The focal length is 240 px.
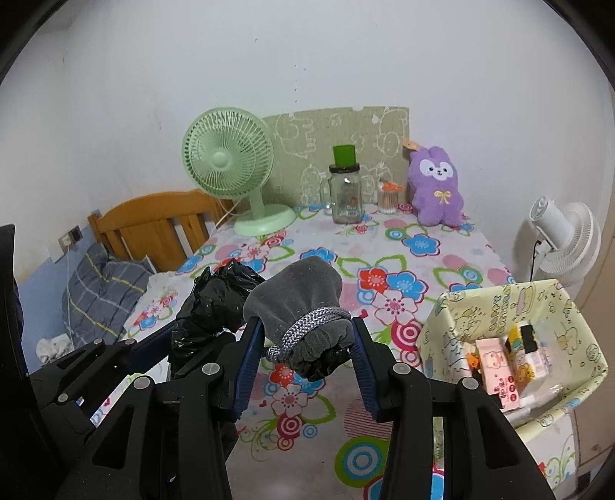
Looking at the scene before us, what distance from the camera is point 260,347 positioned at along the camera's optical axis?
0.105m

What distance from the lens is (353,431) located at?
190 millimetres

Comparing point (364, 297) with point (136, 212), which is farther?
point (136, 212)

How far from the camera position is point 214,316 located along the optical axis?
12.7 centimetres

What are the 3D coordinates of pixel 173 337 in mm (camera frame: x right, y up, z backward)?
(-76, -43, -116)

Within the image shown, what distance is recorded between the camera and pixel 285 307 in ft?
0.361

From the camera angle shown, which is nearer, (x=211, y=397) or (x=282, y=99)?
(x=211, y=397)

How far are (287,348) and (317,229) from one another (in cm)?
47.6

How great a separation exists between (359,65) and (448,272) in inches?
21.16

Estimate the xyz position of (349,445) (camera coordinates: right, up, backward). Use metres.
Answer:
(0.042, -0.177, -0.178)

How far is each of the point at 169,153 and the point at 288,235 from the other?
0.549 metres

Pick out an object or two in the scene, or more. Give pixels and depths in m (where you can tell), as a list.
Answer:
- pale yellow storage box [449, 308]
- glass jar [346, 192]
- grey velvet drawstring pouch [300, 299]: 0.110 m
- purple plush rabbit [436, 184]: 0.472 m
- green fan [230, 161]: 0.431 m
- white fan [565, 239]

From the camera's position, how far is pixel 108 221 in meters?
0.859

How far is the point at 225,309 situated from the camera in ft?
0.430

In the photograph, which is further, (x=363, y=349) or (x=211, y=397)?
(x=363, y=349)

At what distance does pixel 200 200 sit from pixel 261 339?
2.378 feet

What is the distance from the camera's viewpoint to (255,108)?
0.551 meters

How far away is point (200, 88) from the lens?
0.521 meters
